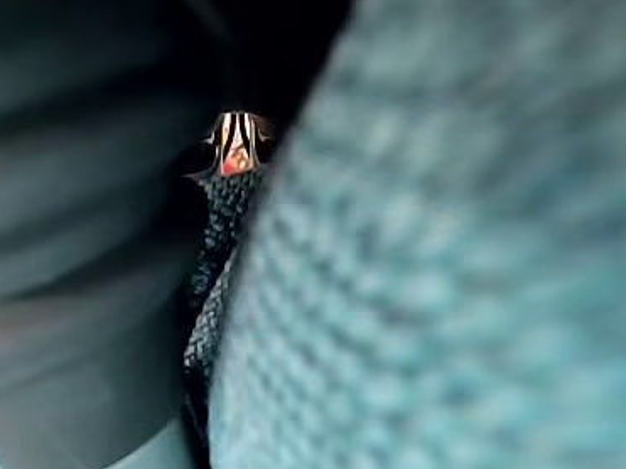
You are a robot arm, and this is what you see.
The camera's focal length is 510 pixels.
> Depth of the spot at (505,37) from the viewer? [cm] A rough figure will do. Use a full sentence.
The spot at (505,37) appears at a camera distance of 4 centimeters.
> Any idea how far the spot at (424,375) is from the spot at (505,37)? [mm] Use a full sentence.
The segment joining the spot at (424,375) and the spot at (505,37) has a length of 27 millimeters.
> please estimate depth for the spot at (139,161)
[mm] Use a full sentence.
Looking through the camera, the spot at (139,161) is about 50 millimeters away.
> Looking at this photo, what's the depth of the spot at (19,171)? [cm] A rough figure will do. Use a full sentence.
The spot at (19,171) lies at roughly 4 centimeters from the camera.
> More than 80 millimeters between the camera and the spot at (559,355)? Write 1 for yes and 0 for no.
0
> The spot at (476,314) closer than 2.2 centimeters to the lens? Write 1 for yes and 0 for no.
0
